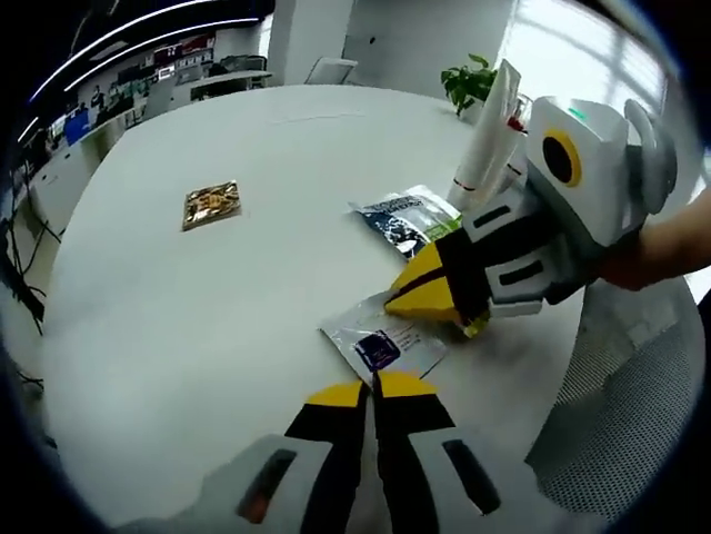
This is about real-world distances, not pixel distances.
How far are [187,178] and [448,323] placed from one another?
13.45 inches

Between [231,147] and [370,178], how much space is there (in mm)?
232

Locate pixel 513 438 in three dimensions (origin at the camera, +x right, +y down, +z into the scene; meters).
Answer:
(0.108, 0.122, 0.105)

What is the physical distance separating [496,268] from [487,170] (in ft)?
0.55

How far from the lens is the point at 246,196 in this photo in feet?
0.72

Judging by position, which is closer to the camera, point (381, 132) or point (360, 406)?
point (360, 406)

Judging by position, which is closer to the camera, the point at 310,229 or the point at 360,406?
the point at 360,406

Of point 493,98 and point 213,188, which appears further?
point 213,188

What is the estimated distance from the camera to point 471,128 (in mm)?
705

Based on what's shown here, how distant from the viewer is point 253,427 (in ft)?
0.32

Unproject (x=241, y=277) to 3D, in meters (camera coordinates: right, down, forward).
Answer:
(-0.089, 0.008, 0.159)

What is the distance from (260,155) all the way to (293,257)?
204mm

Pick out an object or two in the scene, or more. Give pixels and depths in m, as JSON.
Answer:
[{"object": "green potted plant", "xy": [468, 81], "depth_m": 0.675}, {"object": "round white table", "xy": [167, 322], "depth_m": 0.123}, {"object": "purple label", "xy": [384, 343], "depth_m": 0.145}, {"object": "small gold foil packet", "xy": [210, 205], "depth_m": 0.203}]

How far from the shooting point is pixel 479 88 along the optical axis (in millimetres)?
640

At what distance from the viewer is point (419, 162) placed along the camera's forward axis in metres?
0.34

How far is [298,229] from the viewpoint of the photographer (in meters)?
0.20

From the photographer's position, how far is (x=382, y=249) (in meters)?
0.20

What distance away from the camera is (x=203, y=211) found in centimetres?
19.6
